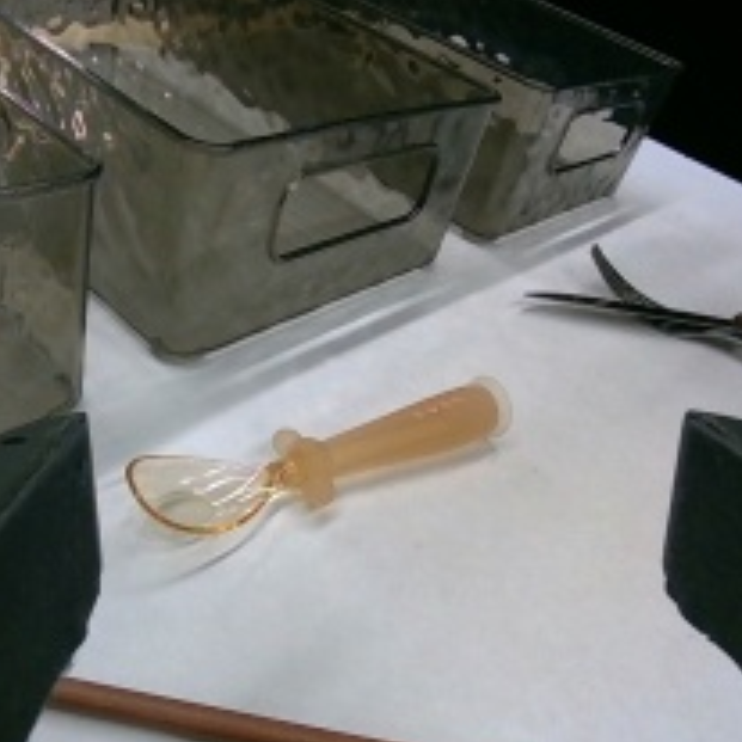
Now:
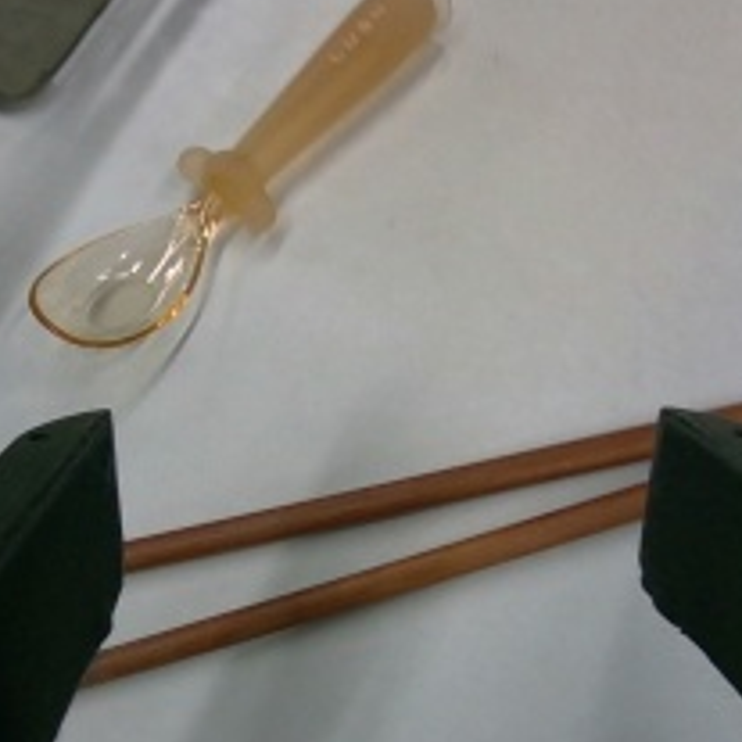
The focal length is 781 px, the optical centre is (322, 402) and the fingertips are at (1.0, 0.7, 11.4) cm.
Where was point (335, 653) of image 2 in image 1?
out of view
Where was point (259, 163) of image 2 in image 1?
[335, 459]
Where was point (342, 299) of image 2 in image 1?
[359, 581]
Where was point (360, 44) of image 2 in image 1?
[438, 414]
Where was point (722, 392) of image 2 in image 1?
out of view
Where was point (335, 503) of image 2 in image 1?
[291, 731]
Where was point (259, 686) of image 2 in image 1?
out of view
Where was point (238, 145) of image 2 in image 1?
[324, 440]
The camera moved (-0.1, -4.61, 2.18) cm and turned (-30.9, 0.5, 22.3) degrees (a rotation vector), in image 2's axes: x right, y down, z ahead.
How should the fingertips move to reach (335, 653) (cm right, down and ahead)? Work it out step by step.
Match in image 1: out of view, so can't triangulate
Estimated depth ≈ 15.1 cm
Right of the camera = (x - centre x) · depth / focal length = (335 - 322) · 15.1 / 781 = 0.3 cm
Down from the camera = (y - centre y) · depth / focal length = (653 - 402) · 15.1 / 781 = 4.9 cm
Offset = (right, down, depth) - fingertips = (0.3, 4.9, 15.1) - (1.0, 0.7, 11.4) = (-0.7, 4.2, 3.7) cm
If I closed now, would that point be between the fingertips? no
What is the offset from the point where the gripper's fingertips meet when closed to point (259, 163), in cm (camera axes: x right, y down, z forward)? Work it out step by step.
Match in image 1: (335, 459)
Lens distortion: small
Without the rotation = (335, 459) rotated by (30.9, -0.5, -22.3) degrees = (263, 12)
Shift in y = 12 - 163 = -151 px
Pixels from centre = 12 - 402 = -390 px
Depth = (focal length · move down - pixels from centre · move ahead) / shift = (781 · (-4.61) - (-390) · 2.18) / (-151) = (-3600.41 - (-850.2)) / (-151) = -2750.21 / (-151) = 18.2 cm
Right of the camera = (x - centre x) · depth / focal length = (259 - 322) · 18.2 / 781 = -1.5 cm
Down from the camera = (y - centre y) · depth / focal length = (163 - 402) · 18.2 / 781 = -5.6 cm
Offset = (right, down, depth) - fingertips = (-1.5, -5.6, 18.2) - (1.0, 0.7, 11.4) = (-2.5, -6.3, 6.8) cm
If I closed now, would that point be between the fingertips? no
